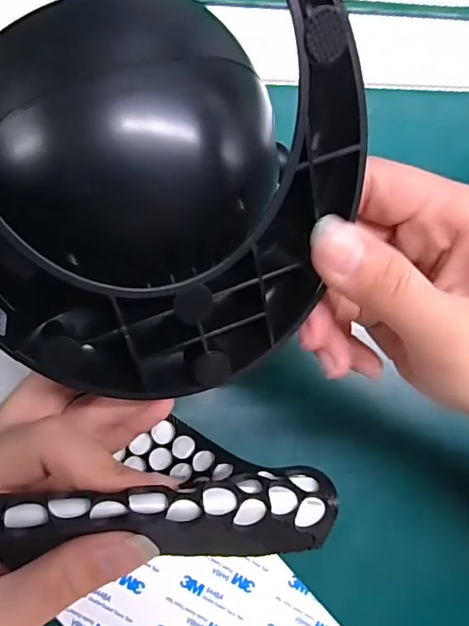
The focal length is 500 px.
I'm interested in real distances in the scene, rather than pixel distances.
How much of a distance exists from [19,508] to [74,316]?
0.06m

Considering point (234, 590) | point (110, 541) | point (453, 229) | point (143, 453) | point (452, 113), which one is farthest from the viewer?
point (452, 113)

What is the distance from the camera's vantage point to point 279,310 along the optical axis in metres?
0.16

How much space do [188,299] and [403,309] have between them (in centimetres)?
6.2

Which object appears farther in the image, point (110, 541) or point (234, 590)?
point (234, 590)

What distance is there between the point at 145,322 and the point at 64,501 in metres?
0.05

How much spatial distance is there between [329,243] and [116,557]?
0.11 metres

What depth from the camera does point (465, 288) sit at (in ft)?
0.52

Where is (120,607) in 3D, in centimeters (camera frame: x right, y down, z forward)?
(-5.7, 14.7, 22.9)

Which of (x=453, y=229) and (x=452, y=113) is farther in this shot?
(x=452, y=113)

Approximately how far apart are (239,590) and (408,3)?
343 mm

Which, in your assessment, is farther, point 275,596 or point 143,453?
point 275,596

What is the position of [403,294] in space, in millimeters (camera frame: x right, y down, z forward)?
(48, -4, 146)

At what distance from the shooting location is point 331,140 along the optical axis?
0.14 meters

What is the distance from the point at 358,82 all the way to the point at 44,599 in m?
0.16

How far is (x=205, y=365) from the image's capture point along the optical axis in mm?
153

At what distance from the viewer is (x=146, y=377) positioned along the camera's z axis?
0.15 metres

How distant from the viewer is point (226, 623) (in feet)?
0.78

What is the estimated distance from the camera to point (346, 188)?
148 millimetres

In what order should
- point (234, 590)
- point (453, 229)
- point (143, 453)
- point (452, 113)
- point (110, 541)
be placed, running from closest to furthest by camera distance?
point (110, 541)
point (453, 229)
point (143, 453)
point (234, 590)
point (452, 113)

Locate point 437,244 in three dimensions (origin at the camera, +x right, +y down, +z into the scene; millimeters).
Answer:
(62, -20, 161)

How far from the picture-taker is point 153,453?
0.21 metres

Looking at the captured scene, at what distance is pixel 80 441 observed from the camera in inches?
5.38
